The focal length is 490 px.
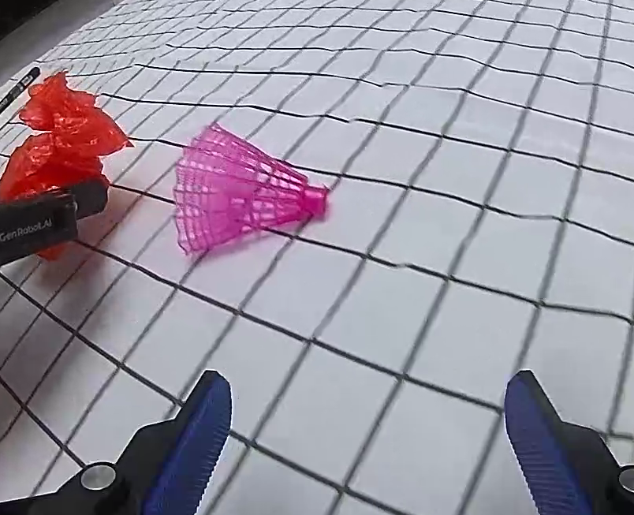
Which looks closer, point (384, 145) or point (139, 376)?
point (139, 376)

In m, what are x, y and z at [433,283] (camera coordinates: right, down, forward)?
(0.047, 0.011, 0.193)

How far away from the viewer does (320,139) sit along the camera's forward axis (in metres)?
0.28

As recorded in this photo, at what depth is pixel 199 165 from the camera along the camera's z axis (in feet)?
0.72

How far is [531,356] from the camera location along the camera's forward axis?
16.1 centimetres

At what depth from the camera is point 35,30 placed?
1.26 metres

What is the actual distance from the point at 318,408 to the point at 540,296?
0.10 metres

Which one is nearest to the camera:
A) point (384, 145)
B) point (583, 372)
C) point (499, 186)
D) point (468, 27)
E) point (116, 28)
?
point (583, 372)

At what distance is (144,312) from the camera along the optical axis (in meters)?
0.22

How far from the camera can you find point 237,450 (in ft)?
0.54

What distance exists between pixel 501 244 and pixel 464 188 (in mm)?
40

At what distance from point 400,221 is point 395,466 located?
0.11 m

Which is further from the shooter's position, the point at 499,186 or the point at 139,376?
the point at 499,186

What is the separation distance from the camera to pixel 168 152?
0.31m

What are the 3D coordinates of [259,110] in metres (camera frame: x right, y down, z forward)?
(-0.041, -0.100, 0.319)

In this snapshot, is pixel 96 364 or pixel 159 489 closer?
pixel 159 489

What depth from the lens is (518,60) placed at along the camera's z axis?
0.30 meters

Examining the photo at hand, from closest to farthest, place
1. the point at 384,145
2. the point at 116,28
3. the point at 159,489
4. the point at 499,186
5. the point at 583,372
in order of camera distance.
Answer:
the point at 159,489 < the point at 583,372 < the point at 499,186 < the point at 384,145 < the point at 116,28

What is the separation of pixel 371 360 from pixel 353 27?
0.32 metres

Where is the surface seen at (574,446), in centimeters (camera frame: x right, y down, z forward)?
(4.9, 3.6, 7.8)

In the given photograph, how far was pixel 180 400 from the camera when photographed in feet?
0.61

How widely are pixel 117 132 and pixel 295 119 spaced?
0.11 meters

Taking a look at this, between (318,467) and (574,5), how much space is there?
43.7cm
